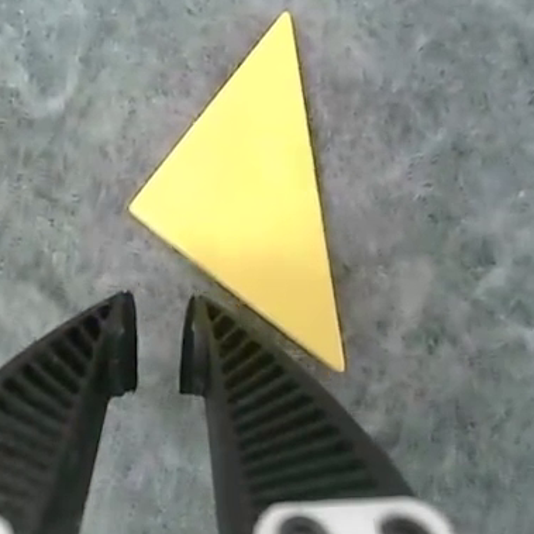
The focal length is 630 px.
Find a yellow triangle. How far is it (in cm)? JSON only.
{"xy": [233, 196], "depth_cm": 16.5}
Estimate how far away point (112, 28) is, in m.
0.174
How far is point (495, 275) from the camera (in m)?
0.177
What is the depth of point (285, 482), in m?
0.083
